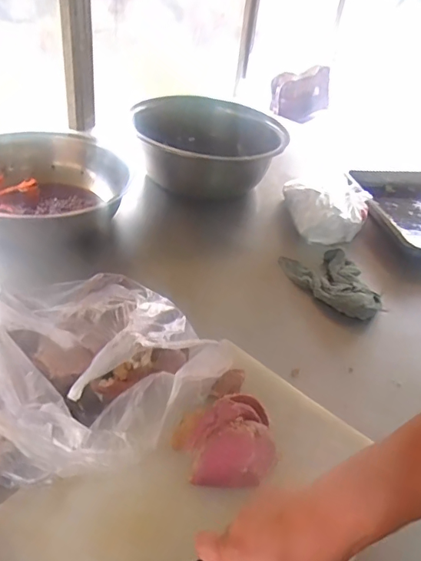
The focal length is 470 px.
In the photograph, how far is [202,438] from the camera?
1.913ft

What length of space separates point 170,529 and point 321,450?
220 mm

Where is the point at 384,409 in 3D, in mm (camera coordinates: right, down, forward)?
(265, 197, 717)

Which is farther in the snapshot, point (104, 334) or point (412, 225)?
point (412, 225)

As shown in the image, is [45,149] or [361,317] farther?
[45,149]

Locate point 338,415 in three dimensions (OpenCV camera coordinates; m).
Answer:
(0.190, 0.200, 0.697)

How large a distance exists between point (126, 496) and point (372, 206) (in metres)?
0.885

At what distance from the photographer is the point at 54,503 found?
0.519 m

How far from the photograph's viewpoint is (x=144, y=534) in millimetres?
514

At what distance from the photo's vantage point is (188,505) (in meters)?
0.550

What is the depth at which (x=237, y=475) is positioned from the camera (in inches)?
22.28

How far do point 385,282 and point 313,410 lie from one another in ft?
1.706

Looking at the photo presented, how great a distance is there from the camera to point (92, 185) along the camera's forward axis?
43.86 inches

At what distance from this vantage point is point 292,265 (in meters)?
0.968

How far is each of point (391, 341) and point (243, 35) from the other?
6.457 ft

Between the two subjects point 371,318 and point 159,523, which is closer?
point 159,523

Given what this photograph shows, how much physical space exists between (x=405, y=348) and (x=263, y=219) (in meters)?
0.503

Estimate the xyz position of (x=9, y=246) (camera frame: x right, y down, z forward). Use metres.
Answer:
(-0.399, -0.067, 0.934)

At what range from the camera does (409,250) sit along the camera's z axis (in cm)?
102.8

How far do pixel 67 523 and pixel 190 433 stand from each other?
17.1 centimetres

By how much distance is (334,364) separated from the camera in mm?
774

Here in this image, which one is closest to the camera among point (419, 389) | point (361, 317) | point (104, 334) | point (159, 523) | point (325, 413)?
point (159, 523)

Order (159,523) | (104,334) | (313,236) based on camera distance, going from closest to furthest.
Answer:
(159,523)
(104,334)
(313,236)
